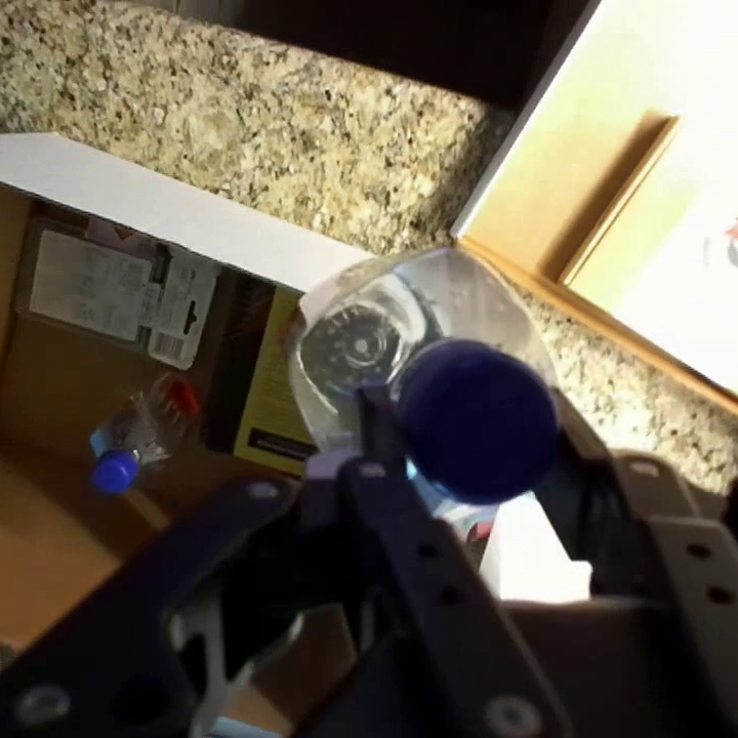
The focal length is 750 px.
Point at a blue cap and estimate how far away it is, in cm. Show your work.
Location: (478, 416)
Endpoints: (448, 339), (506, 499)
Apparent size = √((506 - 448)² + (499 - 339)²) = 170 px
Actual size ≈ 3.5 cm
Distance from the camera = focal length × actual size / apparent size = 750 × 3.5 / 170 = 15.4 cm
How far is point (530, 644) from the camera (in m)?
0.091
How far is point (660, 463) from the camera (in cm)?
13.2
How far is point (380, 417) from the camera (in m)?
0.153
